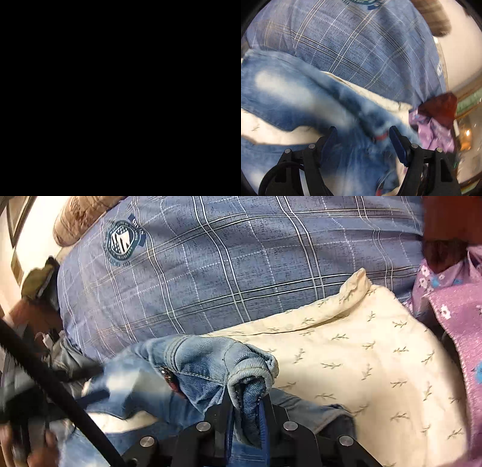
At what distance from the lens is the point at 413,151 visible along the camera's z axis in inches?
2.70

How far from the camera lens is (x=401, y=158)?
0.244 ft

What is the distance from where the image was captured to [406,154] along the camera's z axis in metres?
0.069

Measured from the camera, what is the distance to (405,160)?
0.220ft

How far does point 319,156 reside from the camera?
0.219 ft

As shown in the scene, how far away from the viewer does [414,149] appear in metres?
0.071

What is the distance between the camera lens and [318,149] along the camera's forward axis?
0.236 feet

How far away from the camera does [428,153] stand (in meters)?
0.065

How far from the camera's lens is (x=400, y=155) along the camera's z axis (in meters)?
0.077
